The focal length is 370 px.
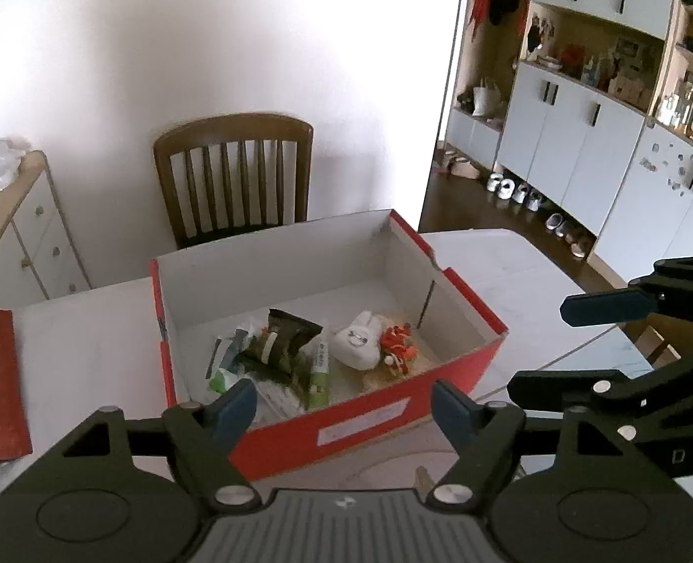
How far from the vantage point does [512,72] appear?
226.2 centimetres

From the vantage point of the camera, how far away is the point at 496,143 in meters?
2.435

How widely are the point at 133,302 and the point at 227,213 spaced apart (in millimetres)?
724

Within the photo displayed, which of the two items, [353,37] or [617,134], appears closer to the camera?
[353,37]

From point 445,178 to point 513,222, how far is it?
2.082 ft

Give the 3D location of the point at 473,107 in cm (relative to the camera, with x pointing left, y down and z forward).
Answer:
(-101.4, -140.6, 263.3)

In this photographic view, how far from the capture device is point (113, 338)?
386 mm

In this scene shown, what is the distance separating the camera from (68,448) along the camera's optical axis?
62 mm

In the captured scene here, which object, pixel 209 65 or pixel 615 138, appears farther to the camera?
pixel 615 138

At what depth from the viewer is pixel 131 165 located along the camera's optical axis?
90.8 cm

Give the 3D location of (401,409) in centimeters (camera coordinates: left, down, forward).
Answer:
(-4.6, 10.7, 29.8)

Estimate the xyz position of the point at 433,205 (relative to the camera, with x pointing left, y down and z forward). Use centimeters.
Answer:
(-55.3, -48.4, 228.5)

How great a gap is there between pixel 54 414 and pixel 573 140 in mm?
2476

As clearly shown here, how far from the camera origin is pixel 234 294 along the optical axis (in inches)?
16.13

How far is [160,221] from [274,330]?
928mm

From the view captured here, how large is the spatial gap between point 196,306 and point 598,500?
16.10 inches

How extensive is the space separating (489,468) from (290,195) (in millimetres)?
1123

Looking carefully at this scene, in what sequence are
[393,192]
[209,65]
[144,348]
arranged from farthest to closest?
[393,192]
[209,65]
[144,348]

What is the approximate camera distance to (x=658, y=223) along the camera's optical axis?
1.410 metres

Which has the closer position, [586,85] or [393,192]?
[393,192]

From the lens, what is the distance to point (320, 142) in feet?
3.669

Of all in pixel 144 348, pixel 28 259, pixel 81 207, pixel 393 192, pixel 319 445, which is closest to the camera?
pixel 319 445

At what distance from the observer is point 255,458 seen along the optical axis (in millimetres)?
248
